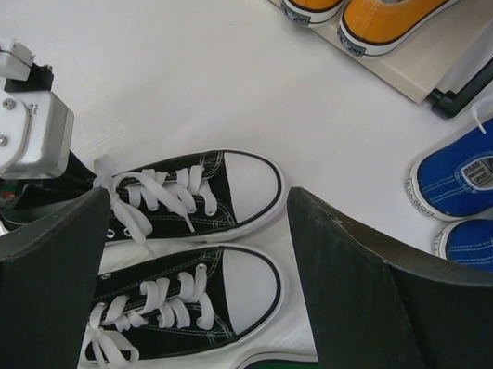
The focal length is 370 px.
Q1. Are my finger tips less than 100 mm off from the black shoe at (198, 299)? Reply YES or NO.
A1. NO.

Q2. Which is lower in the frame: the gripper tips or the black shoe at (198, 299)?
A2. The black shoe at (198, 299).

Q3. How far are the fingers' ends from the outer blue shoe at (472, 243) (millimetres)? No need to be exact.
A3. About 277 mm.

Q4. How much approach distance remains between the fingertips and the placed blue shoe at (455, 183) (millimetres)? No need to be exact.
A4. About 91 mm.

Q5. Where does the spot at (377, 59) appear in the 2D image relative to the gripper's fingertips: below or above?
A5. Above.

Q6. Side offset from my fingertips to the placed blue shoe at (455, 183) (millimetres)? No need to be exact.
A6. 212 mm to the right.

